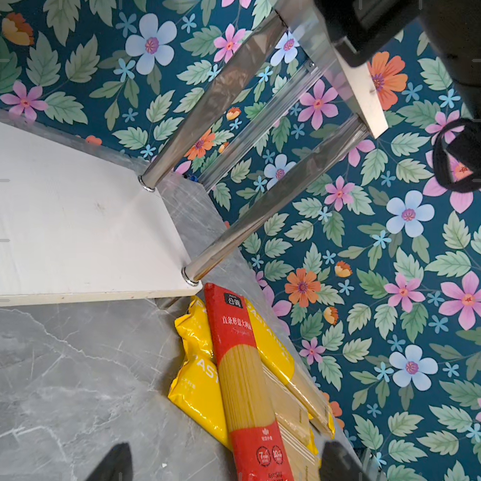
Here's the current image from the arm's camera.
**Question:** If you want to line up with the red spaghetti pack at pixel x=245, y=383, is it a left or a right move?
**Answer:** right

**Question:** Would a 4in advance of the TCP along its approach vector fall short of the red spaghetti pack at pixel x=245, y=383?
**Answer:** yep

